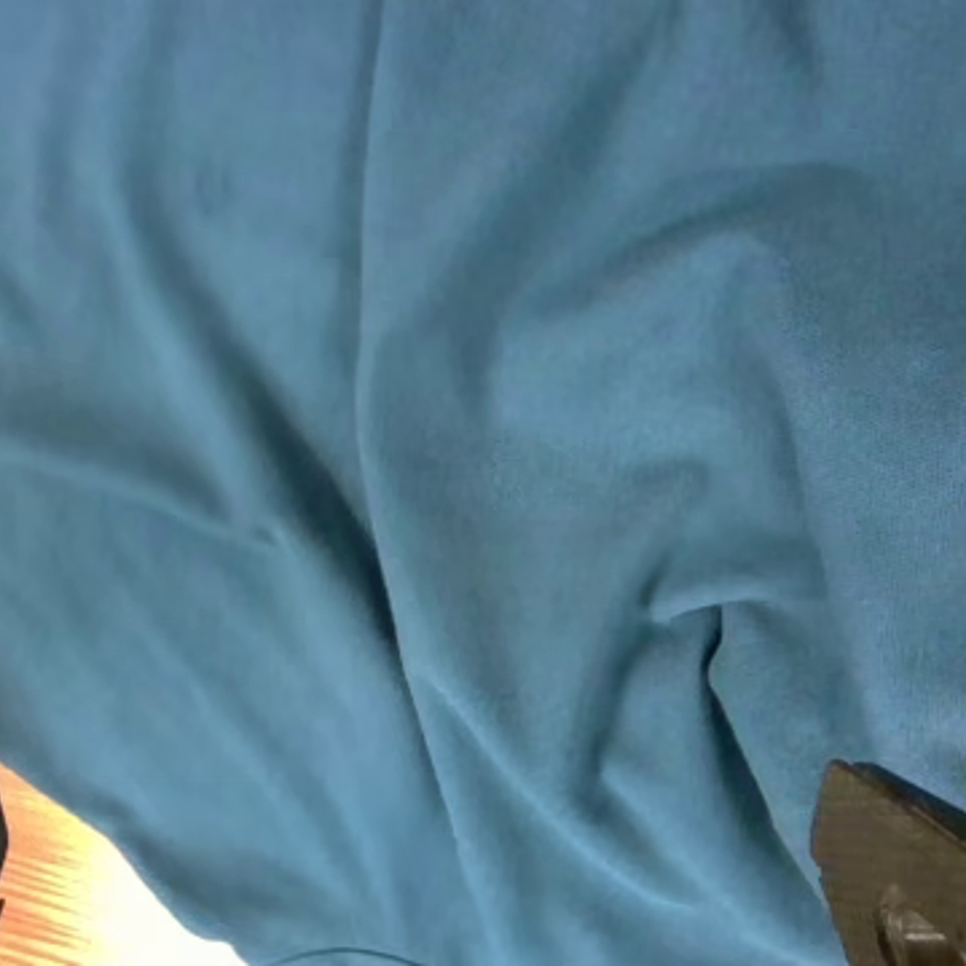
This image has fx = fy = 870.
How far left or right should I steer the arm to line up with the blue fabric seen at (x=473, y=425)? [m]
0.014 meters to the right.
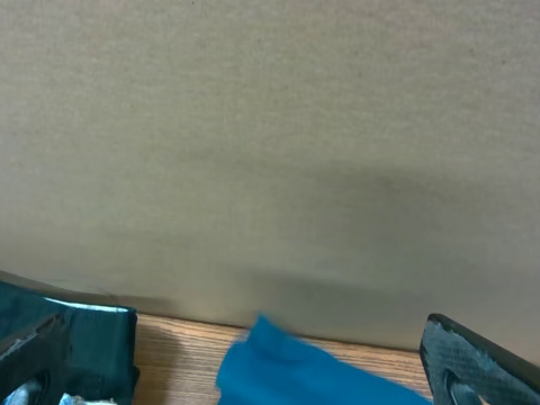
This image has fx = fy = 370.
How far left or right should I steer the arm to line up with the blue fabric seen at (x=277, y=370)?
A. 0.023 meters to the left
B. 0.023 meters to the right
B. 0.023 meters to the right
